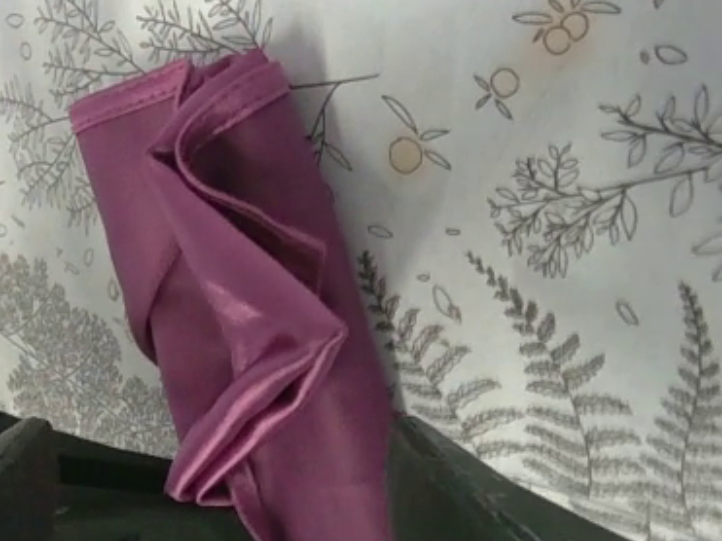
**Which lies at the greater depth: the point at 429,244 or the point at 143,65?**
The point at 143,65.

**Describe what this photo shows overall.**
A folded, shiny piece of purple fabric lies on a pale surface printed with plants. Dark parts, probably the gripper's, show along the bottom edge of the view.

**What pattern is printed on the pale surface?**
Line-drawn leaves, ferns, branches and round berries

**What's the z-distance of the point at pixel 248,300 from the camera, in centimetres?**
About 18.5cm.

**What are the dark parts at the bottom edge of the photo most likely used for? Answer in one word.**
Gripping

